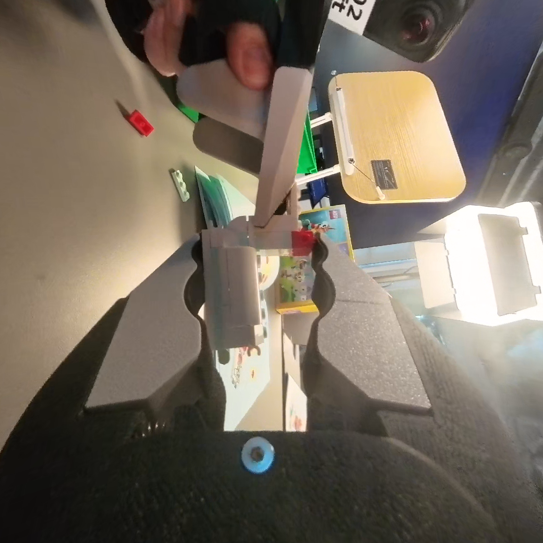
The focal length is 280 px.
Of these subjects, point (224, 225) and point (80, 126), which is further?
point (224, 225)

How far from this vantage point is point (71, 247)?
124mm

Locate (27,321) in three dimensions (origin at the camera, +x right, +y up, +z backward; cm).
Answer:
(-9.3, -1.9, -10.3)

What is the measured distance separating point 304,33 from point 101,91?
4.67 inches

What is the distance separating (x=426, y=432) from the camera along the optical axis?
60mm

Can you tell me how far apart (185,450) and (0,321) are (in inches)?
3.59

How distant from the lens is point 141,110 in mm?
185

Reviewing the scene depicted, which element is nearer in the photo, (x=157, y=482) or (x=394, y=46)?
(x=157, y=482)

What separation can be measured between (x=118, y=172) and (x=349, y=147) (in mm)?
485

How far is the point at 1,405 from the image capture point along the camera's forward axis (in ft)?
0.305

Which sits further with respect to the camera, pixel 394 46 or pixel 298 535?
pixel 394 46

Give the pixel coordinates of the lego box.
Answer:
[309,270]

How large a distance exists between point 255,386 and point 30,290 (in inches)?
11.08

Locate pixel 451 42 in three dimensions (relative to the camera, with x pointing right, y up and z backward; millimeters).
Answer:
(771, 987, -1196)

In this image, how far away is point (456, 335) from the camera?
466.0cm

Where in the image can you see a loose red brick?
(140, 122)

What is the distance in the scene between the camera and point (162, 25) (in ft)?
0.420

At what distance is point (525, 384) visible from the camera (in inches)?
140.50

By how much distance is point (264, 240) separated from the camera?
124 millimetres
